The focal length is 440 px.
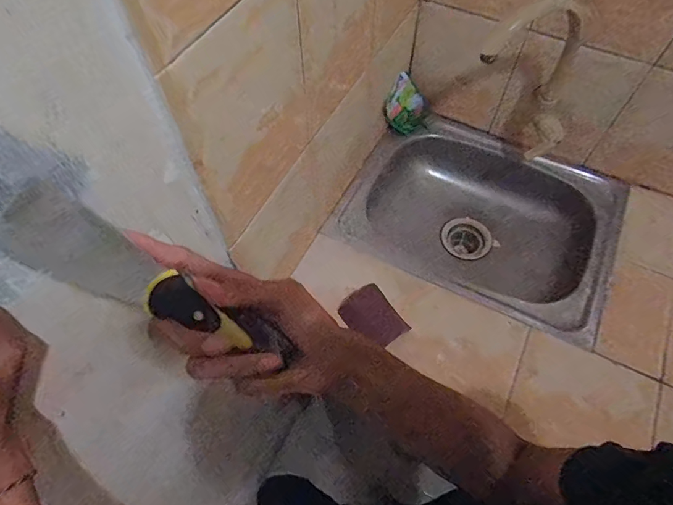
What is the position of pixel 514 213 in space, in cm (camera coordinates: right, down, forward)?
(37.7, -8.3, 93.6)

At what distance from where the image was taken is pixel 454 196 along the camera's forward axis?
0.98 metres

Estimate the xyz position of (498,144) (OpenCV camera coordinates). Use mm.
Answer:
(343, -228, 933)

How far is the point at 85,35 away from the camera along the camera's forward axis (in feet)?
0.88

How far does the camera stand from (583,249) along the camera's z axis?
82.9cm

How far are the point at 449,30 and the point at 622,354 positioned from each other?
0.63 metres

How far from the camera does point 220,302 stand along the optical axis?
290 millimetres

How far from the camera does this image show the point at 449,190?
0.98 m

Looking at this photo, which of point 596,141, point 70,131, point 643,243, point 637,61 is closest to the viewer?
point 70,131

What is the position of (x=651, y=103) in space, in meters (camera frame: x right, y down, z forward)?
(0.543, -0.257, 0.760)

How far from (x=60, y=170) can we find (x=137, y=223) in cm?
9.6

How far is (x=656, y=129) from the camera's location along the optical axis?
797mm

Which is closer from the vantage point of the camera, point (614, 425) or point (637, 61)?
point (614, 425)

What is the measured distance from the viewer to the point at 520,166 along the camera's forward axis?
926 millimetres

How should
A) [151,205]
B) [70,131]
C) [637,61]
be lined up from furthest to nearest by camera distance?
[637,61], [151,205], [70,131]

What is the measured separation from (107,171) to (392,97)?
691 mm

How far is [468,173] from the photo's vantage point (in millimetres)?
971

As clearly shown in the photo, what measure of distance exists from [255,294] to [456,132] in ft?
2.53

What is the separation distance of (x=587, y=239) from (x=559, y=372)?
0.29 meters

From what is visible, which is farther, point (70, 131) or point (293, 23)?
point (293, 23)

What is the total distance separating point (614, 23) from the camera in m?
0.70

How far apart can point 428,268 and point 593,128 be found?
44.4 centimetres
